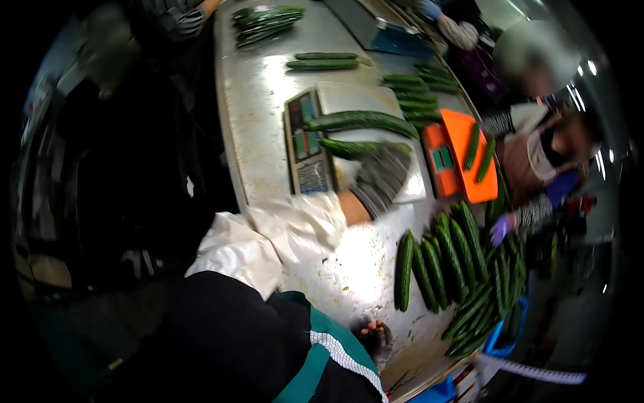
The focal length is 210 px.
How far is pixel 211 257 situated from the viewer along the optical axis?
215 millimetres

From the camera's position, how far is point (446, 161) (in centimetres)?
55.2

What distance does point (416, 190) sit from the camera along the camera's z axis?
45.7 cm

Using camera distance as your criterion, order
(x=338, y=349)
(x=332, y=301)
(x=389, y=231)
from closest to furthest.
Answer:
(x=338, y=349) → (x=332, y=301) → (x=389, y=231)

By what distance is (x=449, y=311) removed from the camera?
0.531 meters

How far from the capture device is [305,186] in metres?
0.461

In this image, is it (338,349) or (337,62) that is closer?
(338,349)

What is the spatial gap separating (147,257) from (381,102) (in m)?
1.711

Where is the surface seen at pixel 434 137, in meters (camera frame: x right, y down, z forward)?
(0.361, -0.209, 0.568)

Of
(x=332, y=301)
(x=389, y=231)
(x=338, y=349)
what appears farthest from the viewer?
(x=389, y=231)

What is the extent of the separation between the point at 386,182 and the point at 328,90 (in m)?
0.303

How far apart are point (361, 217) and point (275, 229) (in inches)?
4.66

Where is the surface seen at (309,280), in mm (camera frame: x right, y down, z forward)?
(-29, 185, 466)

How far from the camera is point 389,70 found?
2.136 feet

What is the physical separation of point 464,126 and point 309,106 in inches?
20.00

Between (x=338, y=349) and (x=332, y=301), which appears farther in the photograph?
(x=332, y=301)

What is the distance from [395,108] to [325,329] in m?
0.518

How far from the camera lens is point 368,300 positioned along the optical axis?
489 millimetres

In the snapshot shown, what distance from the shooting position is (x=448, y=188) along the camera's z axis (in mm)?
541

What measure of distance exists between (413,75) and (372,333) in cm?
90.4

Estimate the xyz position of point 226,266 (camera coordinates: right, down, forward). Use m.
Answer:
(-0.108, 0.072, 0.210)

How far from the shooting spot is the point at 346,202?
0.952ft
